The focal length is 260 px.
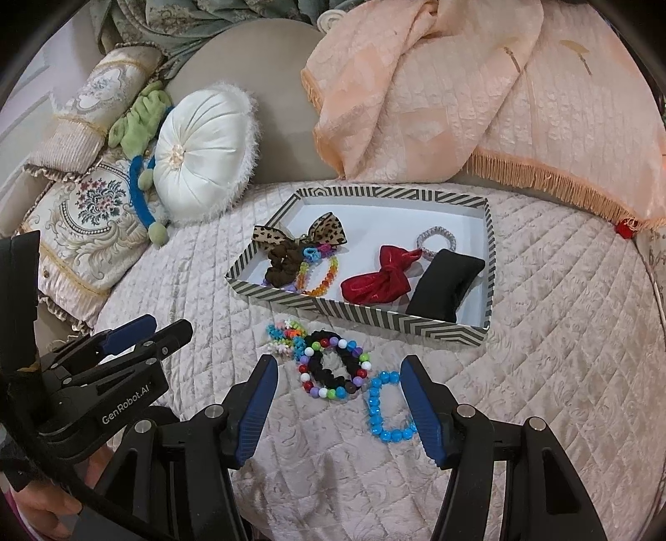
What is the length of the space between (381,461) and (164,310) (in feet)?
1.354

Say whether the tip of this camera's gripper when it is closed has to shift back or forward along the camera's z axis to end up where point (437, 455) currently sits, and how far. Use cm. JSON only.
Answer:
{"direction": "back", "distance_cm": 6.6}

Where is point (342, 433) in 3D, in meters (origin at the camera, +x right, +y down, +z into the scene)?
(0.007, 0.123, 0.206)

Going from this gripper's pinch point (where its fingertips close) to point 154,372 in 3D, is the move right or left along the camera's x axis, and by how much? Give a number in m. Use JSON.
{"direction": "left", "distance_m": 0.093}

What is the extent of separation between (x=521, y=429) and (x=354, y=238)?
1.109 ft

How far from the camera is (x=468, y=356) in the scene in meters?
0.223

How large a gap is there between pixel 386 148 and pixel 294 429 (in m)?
0.482

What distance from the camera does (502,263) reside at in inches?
11.01

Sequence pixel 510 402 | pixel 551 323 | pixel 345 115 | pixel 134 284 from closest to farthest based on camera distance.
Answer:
pixel 510 402, pixel 551 323, pixel 345 115, pixel 134 284

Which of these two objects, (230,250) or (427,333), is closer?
(427,333)

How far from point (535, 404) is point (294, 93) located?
0.677 meters

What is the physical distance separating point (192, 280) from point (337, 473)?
0.400m

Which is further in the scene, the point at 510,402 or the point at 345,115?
the point at 345,115

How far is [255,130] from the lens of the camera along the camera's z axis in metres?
0.474

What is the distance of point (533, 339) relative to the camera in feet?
0.684

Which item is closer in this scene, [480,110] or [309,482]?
[309,482]

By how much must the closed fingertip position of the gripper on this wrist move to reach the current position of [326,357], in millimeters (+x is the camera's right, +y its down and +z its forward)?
(-10, 28, 131)

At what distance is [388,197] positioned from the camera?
0.389 m

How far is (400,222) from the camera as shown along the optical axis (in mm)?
371

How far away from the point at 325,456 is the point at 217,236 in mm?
476

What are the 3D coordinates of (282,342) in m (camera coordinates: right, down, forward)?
(-0.057, 0.051, 0.270)

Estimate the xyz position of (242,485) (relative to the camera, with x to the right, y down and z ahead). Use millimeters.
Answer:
(-91, 188, 192)

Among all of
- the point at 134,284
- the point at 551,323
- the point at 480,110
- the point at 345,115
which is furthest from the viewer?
the point at 134,284

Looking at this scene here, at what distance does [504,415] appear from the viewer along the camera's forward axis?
17.5 centimetres

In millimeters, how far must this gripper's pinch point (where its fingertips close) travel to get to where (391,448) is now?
119

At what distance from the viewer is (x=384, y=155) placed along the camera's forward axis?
1.447ft

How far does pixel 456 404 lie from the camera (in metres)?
0.078
